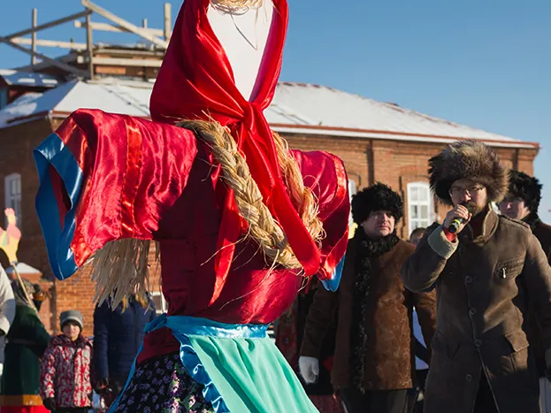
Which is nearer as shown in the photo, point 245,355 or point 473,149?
point 245,355

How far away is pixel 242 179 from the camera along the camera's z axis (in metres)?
3.82

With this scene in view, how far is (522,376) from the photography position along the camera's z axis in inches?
227

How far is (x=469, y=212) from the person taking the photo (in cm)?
572

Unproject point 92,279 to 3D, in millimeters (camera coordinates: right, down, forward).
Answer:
(-574, 231, 4083)

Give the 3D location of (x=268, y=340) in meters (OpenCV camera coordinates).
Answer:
(-0.02, 0.41, 3.98)

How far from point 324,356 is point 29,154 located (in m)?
25.5

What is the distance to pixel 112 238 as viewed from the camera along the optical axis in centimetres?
355

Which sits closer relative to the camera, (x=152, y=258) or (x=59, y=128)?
(x=59, y=128)

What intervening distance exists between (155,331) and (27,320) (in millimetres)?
8383

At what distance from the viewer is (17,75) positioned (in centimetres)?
3711

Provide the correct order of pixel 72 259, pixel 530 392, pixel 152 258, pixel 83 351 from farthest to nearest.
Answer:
1. pixel 83 351
2. pixel 530 392
3. pixel 152 258
4. pixel 72 259

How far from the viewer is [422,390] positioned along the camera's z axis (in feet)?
34.7

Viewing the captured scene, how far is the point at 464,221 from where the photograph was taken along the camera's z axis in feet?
18.5

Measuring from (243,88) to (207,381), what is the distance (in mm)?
1052

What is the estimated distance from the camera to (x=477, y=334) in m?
5.83

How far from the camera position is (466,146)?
6001 millimetres

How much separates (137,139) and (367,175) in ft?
102

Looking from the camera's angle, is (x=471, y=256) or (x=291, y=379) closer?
(x=291, y=379)

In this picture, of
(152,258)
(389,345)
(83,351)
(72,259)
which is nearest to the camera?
(72,259)

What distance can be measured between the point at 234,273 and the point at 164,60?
724mm

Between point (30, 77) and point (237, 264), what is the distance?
3396 cm

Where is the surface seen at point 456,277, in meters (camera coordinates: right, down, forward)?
(0.84, 0.33, 5.96)
